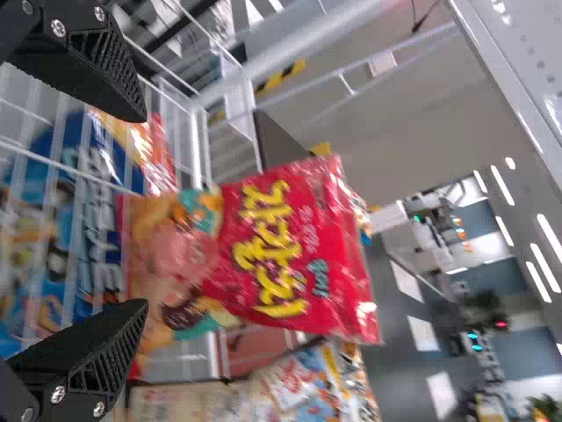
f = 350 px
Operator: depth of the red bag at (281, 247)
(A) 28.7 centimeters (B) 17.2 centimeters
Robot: A
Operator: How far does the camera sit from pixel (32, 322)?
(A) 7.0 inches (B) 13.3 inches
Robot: B
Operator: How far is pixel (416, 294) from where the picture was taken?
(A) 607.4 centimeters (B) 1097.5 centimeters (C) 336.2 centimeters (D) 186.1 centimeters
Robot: A
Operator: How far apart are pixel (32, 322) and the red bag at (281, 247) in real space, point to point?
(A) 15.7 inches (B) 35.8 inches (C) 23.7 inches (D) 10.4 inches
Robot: D
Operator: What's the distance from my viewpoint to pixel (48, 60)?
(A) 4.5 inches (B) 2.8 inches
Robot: A
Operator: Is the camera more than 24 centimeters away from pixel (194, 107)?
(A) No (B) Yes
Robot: B
